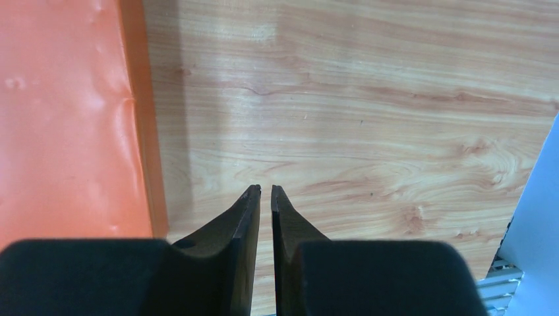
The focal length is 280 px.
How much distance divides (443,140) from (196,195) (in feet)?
0.84

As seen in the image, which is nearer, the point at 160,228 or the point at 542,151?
the point at 160,228

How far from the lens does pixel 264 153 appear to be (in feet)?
0.82

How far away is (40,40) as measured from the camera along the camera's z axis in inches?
4.95

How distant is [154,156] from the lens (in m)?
0.20

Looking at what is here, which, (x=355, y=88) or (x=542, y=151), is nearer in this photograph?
(x=355, y=88)

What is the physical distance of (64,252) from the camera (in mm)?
33

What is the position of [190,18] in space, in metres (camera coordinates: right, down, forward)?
(-0.060, -0.096, 0.197)

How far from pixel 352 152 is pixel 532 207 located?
13.22 inches

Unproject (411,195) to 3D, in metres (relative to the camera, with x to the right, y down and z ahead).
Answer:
(0.149, 0.044, 0.313)

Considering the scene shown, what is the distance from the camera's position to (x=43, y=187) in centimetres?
14.7

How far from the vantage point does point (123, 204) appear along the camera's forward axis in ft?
0.53

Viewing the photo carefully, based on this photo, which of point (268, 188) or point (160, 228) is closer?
point (160, 228)

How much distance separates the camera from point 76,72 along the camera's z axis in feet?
0.44

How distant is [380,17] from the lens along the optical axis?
232mm

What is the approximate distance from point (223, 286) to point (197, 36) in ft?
0.61

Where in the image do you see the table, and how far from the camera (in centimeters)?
(395,99), 26.3 centimeters

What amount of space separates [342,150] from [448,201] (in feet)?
0.54
